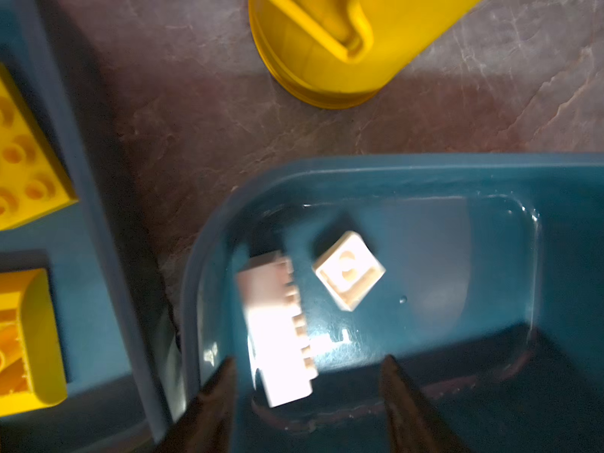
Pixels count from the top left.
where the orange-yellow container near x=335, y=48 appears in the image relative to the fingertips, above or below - Above
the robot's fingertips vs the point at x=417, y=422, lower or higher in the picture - Higher
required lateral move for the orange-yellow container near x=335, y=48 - Right
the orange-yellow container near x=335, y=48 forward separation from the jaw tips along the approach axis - 0.04 metres
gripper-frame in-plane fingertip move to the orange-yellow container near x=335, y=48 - Right by 0.01 metres, then up by 0.10 metres
